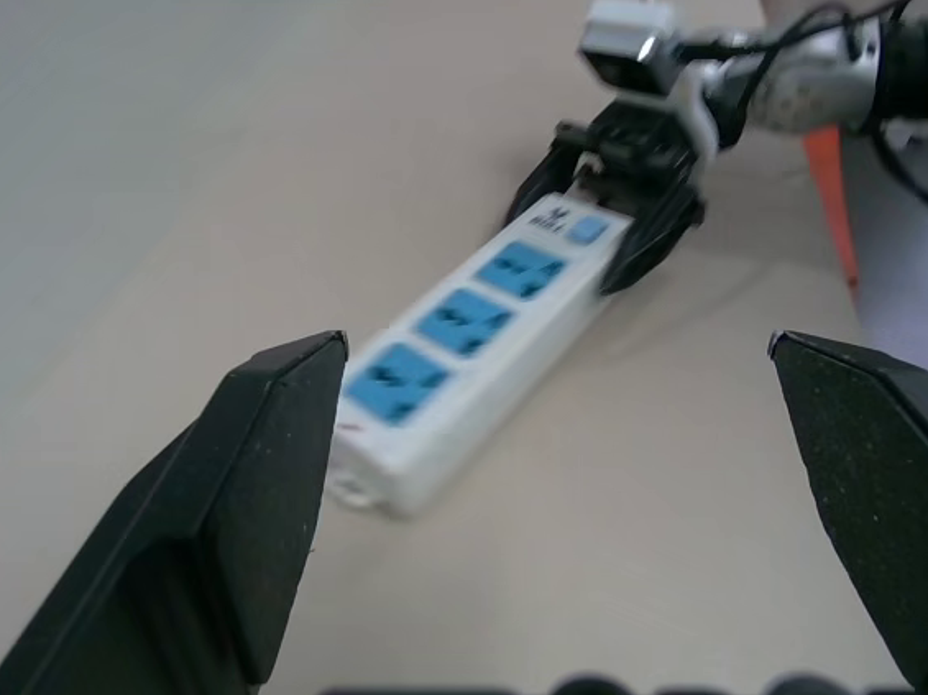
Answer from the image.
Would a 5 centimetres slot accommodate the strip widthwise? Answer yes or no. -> No.
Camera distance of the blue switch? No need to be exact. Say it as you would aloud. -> Thirty-two centimetres.
